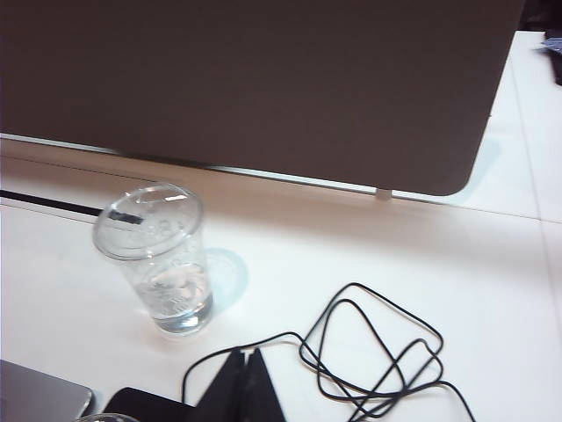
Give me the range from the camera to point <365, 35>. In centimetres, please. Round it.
I'd estimate 40 cm.

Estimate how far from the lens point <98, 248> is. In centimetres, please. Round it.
About 33 cm.

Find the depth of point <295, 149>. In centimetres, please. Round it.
Looks like 54 cm.

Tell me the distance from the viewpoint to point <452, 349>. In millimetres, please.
Looks like 399 mm.

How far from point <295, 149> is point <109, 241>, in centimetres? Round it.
Close to 28 cm.

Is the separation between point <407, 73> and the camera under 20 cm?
No.

